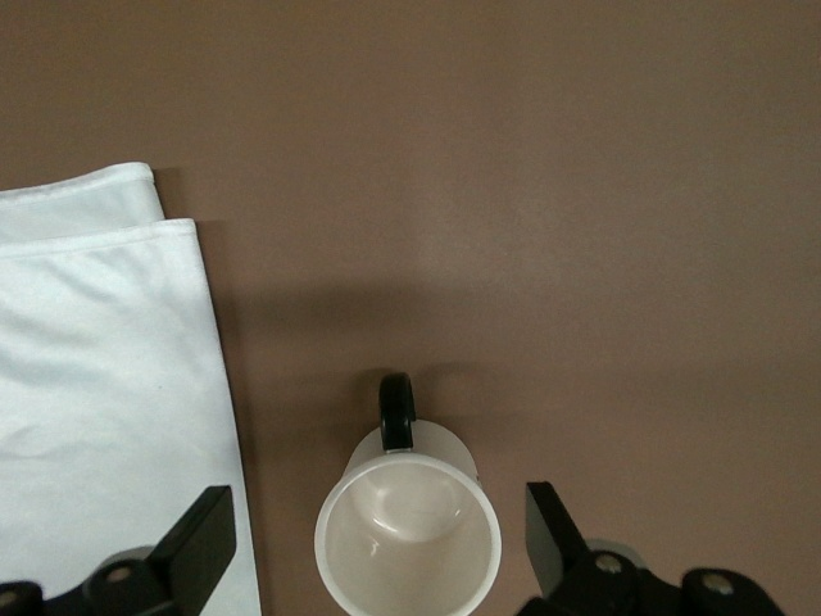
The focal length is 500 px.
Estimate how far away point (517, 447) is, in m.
0.33
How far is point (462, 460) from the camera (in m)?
0.29
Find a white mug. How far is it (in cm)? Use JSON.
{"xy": [409, 534], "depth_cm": 33.3}
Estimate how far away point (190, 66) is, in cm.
32.3
